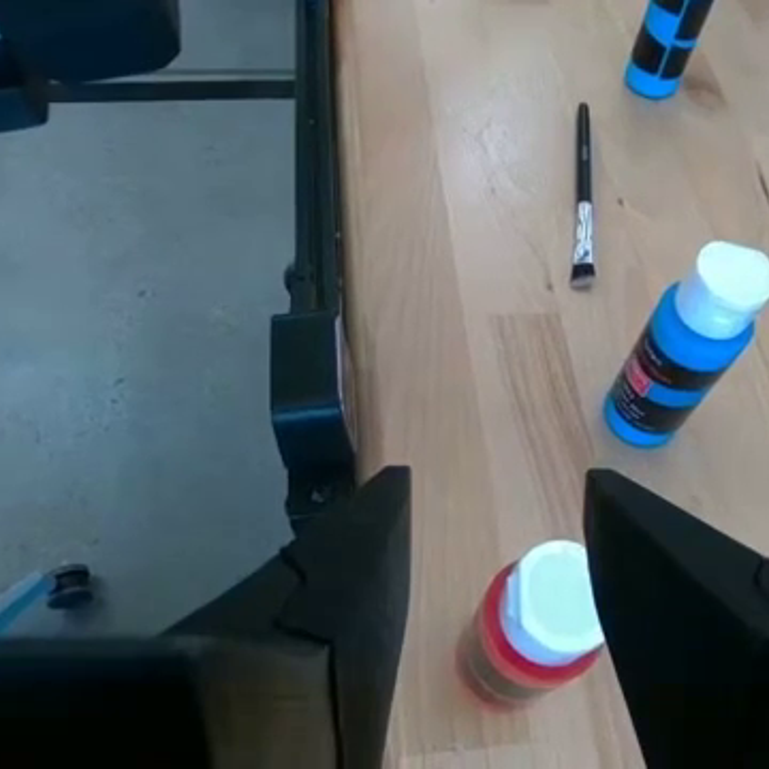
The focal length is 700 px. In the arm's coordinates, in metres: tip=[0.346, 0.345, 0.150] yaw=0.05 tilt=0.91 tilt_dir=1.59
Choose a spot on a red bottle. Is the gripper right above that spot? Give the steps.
Red bottle: at (539, 620)
Spot straight below the gripper: (463, 650)
Offset right in the image ≈ 0.014 m
Offset up in the image ≈ -0.005 m (measured parallel to the ground, though from here the point appears above the landing spot)
Image right, in the arm's axes = (cos(yaw), sin(yaw)) = (cos(0.05), sin(0.05)) = (0.999, 0.050)
Image up, in the arm's axes = (-sin(yaw), cos(yaw)) = (-0.050, 0.999)
Move = offset right × image right + offset up × image up = 0.014 × (0.999, 0.050) + (-0.005) × (-0.050, 0.999) = (0.014, -0.004) m
Target = tip + move = (0.346, 0.345) + (0.014, -0.004) = (0.360, 0.341) m
Length of the move = √(0.014² + (-0.004)²) = 0.015 m
Lined up (within 0.02 m)? 0.015 < 0.02, so yes
